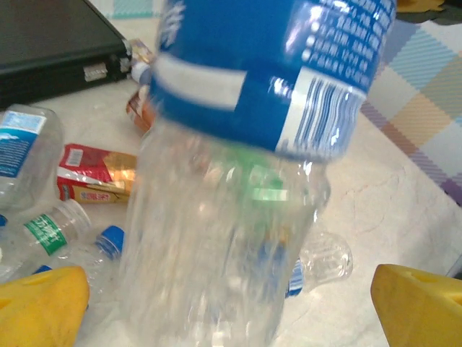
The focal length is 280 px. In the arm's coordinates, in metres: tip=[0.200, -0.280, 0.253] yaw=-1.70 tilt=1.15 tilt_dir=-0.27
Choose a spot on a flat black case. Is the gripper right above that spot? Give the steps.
Flat black case: pixel (50, 43)
Where the gripper would land: below the picture
Offset right in the picture ≈ -0.197 m
Offset up in the picture ≈ 0.343 m
Picture right, in the arm's axes = (cos(yaw), sin(yaw)) = (cos(-1.70), sin(-1.70)) = (-0.129, -0.992)
Picture up, in the arm's axes = (-sin(yaw), cos(yaw)) = (0.992, -0.129)
Move = offset right · picture right + offset up · picture up = -0.197 · (-0.129, -0.992) + 0.343 · (0.992, -0.129) = (0.366, 0.151) m
New position = tip + move = (0.200, -0.280) + (0.366, 0.151) = (0.566, -0.129) m
Distance to move = √(0.366² + 0.151²) = 0.396 m
Lined up (within 0.02 m)? 0.396 ≥ 0.02, so no
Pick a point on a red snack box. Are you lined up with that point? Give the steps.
Red snack box: pixel (94, 173)
Where the gripper would land: below the picture
Offset right in the picture ≈ -0.092 m
Offset up in the picture ≈ 0.155 m
Picture right, in the arm's axes = (cos(yaw), sin(yaw)) = (cos(-1.70), sin(-1.70)) = (-0.129, -0.992)
Picture up, in the arm's axes = (-sin(yaw), cos(yaw)) = (0.992, -0.129)
Move = offset right · picture right + offset up · picture up = -0.092 · (-0.129, -0.992) + 0.155 · (0.992, -0.129) = (0.166, 0.071) m
New position = tip + move = (0.200, -0.280) + (0.166, 0.071) = (0.366, -0.209) m
Distance to move = √(0.166² + 0.071²) = 0.181 m
Lined up (within 0.02 m)? 0.181 ≥ 0.02, so no
